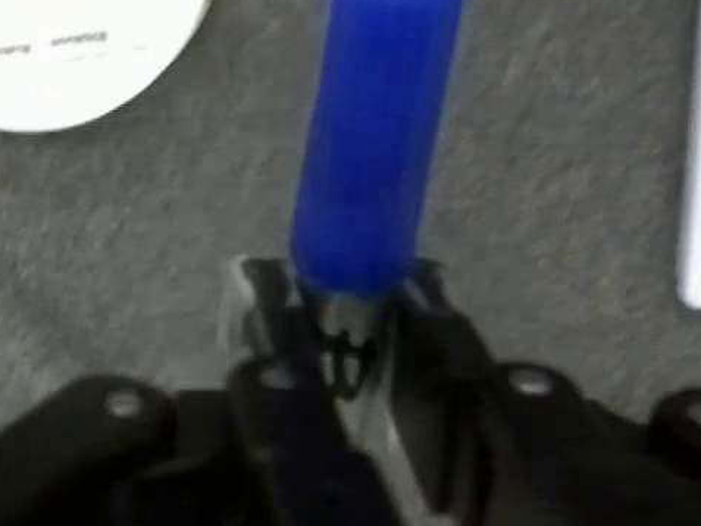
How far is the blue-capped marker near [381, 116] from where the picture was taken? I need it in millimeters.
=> Approximately 148 mm.
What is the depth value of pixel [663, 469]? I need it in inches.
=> Roughly 4 in.
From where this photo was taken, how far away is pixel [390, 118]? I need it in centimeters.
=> It's about 15 cm away.
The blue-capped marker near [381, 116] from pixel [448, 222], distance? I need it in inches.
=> Best guess: 7 in.
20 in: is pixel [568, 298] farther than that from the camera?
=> no
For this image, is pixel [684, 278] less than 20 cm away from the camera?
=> no
